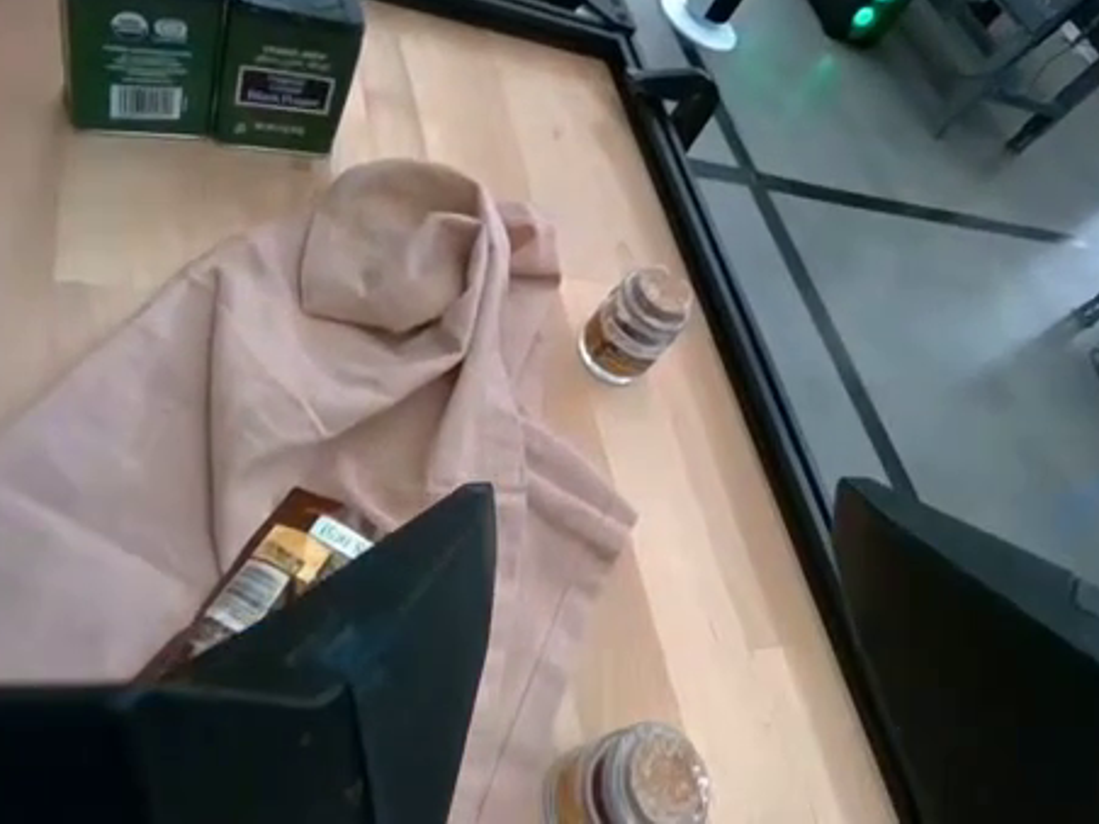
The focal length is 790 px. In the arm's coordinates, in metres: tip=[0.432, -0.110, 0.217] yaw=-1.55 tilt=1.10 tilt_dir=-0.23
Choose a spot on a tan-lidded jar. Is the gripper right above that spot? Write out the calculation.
Tan-lidded jar: at (628, 779)
Where the gripper would land: (340, 813)
Gap right in the image ≈ 0.083 m
Gap up in the image ≈ 0.009 m
Image right, in the arm's axes = (cos(yaw), sin(yaw)) = (cos(-1.55), sin(-1.55)) = (0.021, -1.000)
Image up, in the arm's axes = (-sin(yaw), cos(yaw)) = (1.000, 0.021)
Move = gap right × image right + gap up × image up = 0.083 × (0.021, -1.000) + 0.009 × (1.000, 0.021) = (0.011, -0.083) m
New position = tip + move = (0.432, -0.110) + (0.011, -0.083) = (0.443, -0.193) m
Distance to move = √(0.011² + (-0.083)²) = 0.084 m
Lined up (within 0.02 m)? 0.084 ≥ 0.02, so no
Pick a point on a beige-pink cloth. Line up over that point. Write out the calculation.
Beige-pink cloth: at (322, 370)
Where the gripper would land: (340, 813)
Gap right in the image ≈ -0.044 m
Gap up in the image ≈ 0.160 m
Image right, in the arm's axes = (cos(yaw), sin(yaw)) = (cos(-1.55), sin(-1.55)) = (0.021, -1.000)
Image up, in the arm's axes = (-sin(yaw), cos(yaw)) = (1.000, 0.021)
Move = gap right × image right + gap up × image up = -0.044 × (0.021, -1.000) + 0.160 × (1.000, 0.021) = (0.159, 0.047) m
New position = tip + move = (0.432, -0.110) + (0.159, 0.047) = (0.591, -0.063) m
Distance to move = √(0.159² + 0.047²) = 0.166 m
Lined up already (within 0.02 m)? 0.166 ≥ 0.02, so no
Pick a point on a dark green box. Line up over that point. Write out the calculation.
Dark green box: at (292, 13)
Where the gripper would land: (340, 813)
Gap right in the image ≈ -0.098 m
Gap up in the image ≈ 0.292 m
Image right, in the arm's axes = (cos(yaw), sin(yaw)) = (cos(-1.55), sin(-1.55)) = (0.021, -1.000)
Image up, in the arm's axes = (-sin(yaw), cos(yaw)) = (1.000, 0.021)
Move = gap right × image right + gap up × image up = -0.098 × (0.021, -1.000) + 0.292 × (1.000, 0.021) = (0.290, 0.104) m
New position = tip + move = (0.432, -0.110) + (0.290, 0.104) = (0.722, -0.006) m
Distance to move = √(0.290² + 0.104²) = 0.308 m
Lined up already (within 0.02 m)? 0.308 ≥ 0.02, so no
